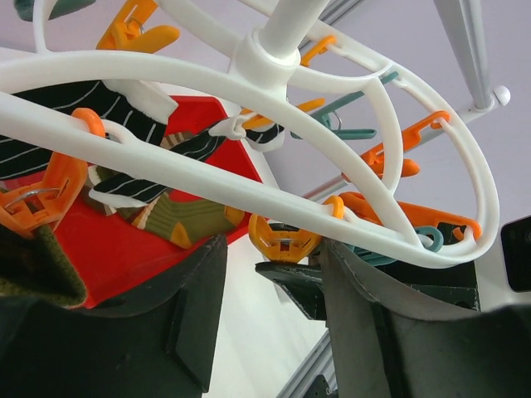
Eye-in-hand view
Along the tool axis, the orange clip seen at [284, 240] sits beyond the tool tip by 0.011 m.
